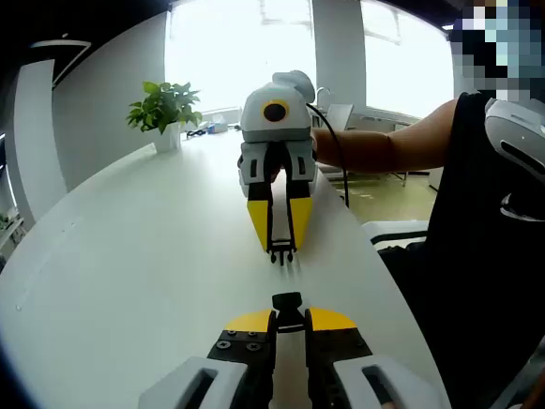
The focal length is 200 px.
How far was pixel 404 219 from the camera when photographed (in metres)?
1.48

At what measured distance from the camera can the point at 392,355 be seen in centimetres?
8.7

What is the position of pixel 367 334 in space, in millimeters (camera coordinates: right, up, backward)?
(67, -93, -108)

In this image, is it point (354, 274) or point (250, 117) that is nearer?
point (354, 274)

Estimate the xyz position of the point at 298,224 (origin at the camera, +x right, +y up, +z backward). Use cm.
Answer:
(2.3, -1.8, -17.6)

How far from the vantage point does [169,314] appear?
0.13 metres

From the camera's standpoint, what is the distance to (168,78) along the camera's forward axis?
1708mm

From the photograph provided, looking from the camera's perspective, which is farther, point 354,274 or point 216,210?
point 216,210

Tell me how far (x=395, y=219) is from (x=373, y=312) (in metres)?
1.69

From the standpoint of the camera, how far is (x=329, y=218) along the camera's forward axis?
0.24 meters

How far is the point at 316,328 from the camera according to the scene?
77 mm

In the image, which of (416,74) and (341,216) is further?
(416,74)

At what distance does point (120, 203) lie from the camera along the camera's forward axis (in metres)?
0.35

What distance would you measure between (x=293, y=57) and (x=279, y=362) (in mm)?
2430

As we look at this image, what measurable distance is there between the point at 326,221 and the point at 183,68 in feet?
7.97

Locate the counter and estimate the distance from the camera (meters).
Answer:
[143, 254], 0.203 meters

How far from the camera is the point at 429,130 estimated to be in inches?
10.42

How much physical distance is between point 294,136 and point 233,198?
0.14m

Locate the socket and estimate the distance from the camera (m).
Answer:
(288, 304), 0.116 m
